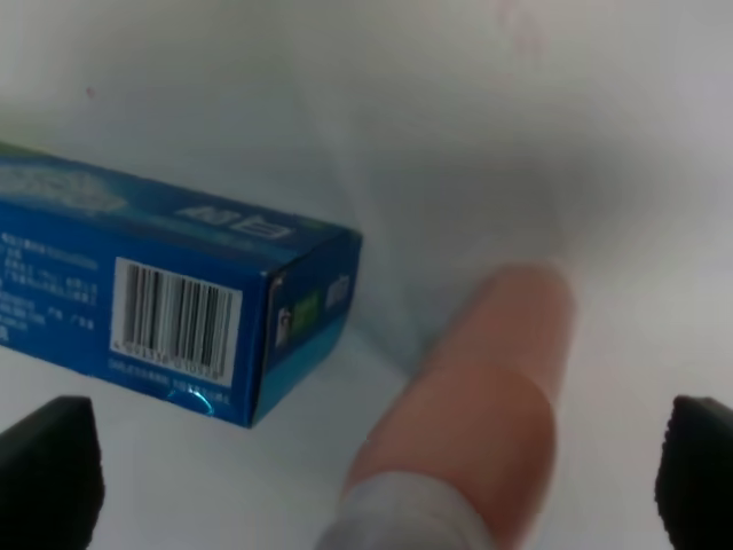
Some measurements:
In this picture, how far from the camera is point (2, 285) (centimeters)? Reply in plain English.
Around 18.8 cm.

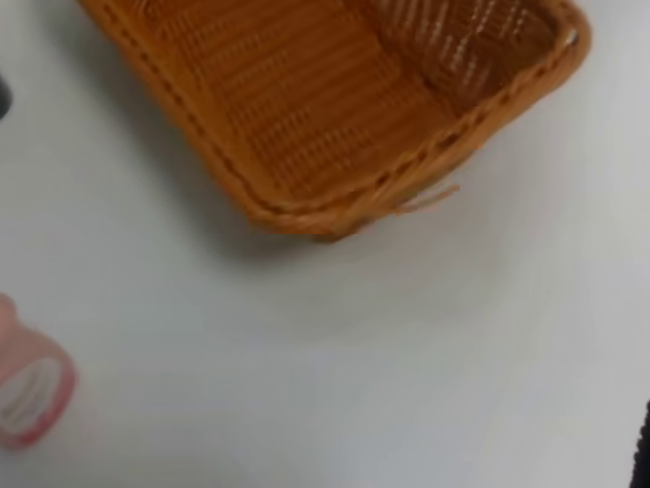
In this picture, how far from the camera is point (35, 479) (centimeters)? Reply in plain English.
Around 39.3 cm.

